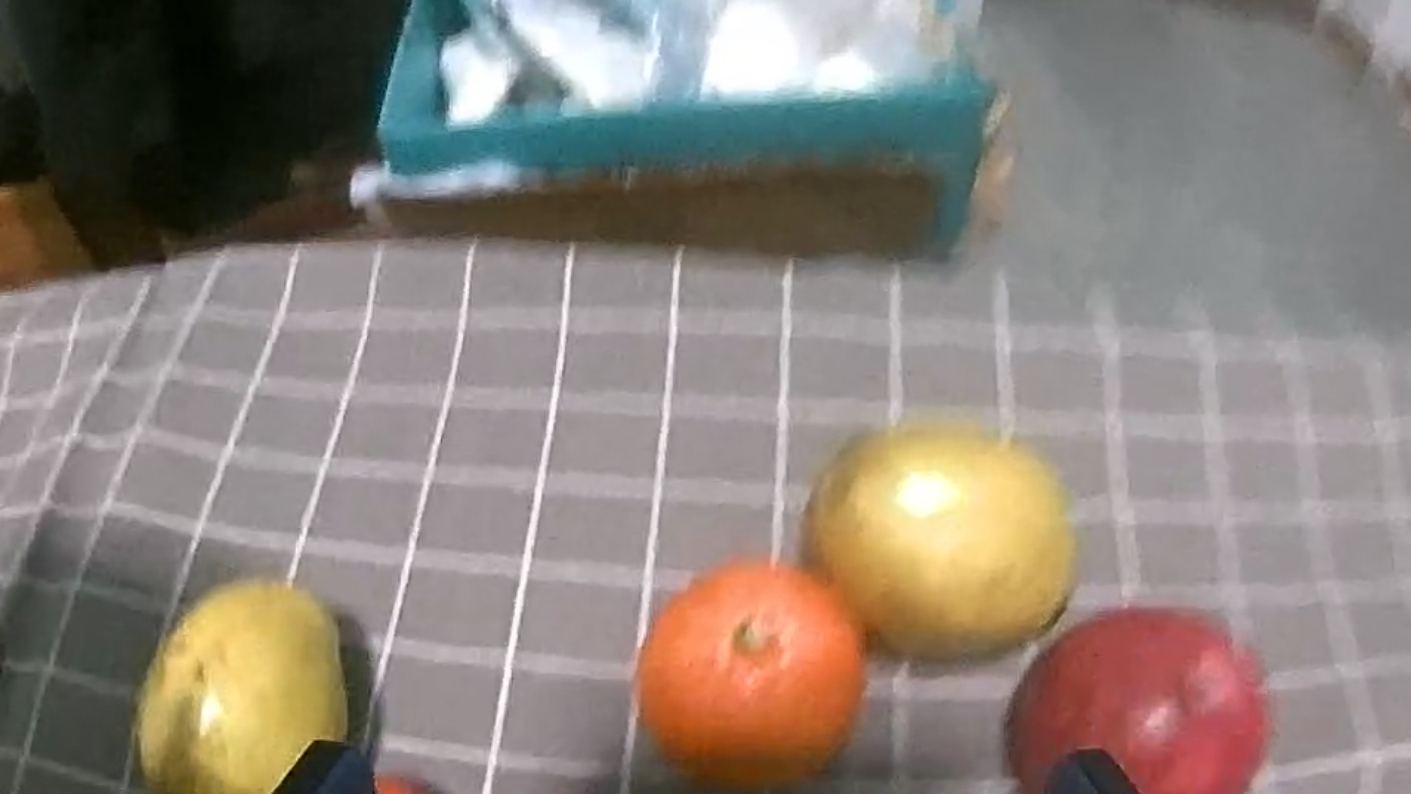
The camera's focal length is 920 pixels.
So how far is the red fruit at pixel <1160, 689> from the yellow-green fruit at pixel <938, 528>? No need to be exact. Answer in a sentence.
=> The segment joining the red fruit at pixel <1160, 689> and the yellow-green fruit at pixel <938, 528> has a length of 0.07 metres.
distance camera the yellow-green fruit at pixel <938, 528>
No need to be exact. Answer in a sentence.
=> The yellow-green fruit at pixel <938, 528> is at a depth of 0.23 metres.
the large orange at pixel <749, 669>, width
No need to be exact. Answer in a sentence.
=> The large orange at pixel <749, 669> is approximately 0.06 metres in width.
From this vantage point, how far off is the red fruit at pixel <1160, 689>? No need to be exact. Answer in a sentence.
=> In camera coordinates, the red fruit at pixel <1160, 689> has a depth of 0.20 metres.
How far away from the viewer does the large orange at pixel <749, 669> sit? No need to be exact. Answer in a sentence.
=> The large orange at pixel <749, 669> has a depth from the camera of 0.22 metres.
